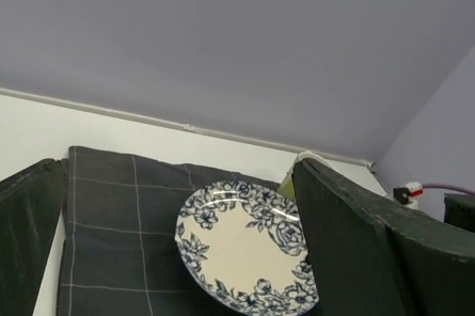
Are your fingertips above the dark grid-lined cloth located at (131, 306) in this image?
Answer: yes
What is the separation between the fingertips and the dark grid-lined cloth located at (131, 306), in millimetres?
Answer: 399 millimeters
